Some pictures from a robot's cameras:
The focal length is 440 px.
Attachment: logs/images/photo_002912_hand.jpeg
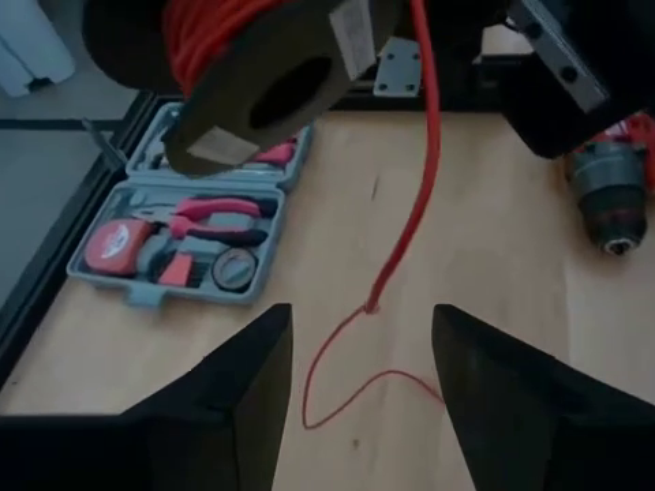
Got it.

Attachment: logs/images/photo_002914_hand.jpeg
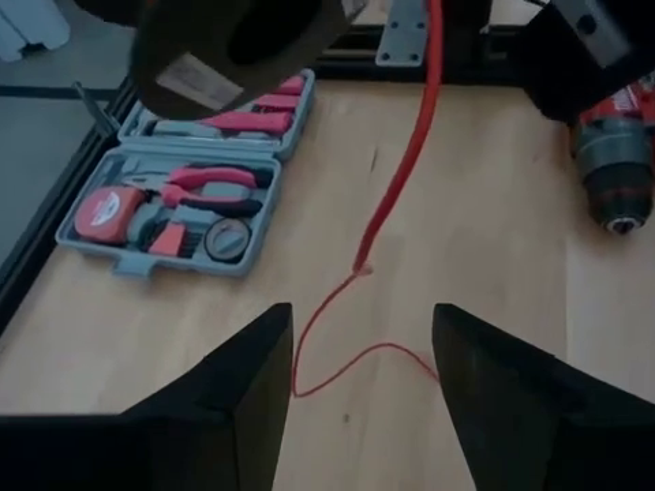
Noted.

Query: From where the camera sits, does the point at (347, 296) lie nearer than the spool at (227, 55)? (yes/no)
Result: No
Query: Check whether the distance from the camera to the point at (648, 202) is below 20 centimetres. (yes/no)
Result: No
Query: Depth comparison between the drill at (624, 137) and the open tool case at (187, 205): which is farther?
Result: The open tool case
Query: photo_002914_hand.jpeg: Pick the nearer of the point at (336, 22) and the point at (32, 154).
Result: The point at (336, 22)
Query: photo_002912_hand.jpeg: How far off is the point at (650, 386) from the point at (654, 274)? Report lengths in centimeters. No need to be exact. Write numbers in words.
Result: Nine centimetres
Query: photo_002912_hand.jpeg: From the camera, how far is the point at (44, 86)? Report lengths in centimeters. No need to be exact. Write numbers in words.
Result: Two hundred twenty-one centimetres
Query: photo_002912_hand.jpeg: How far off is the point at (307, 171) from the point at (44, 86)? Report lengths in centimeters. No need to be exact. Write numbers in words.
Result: Two hundred thirty-five centimetres
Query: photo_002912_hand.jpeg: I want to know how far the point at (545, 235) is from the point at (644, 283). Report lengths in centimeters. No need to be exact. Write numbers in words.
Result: Eight centimetres
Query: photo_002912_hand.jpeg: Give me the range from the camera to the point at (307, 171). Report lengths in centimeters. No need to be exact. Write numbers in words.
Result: Forty-eight centimetres
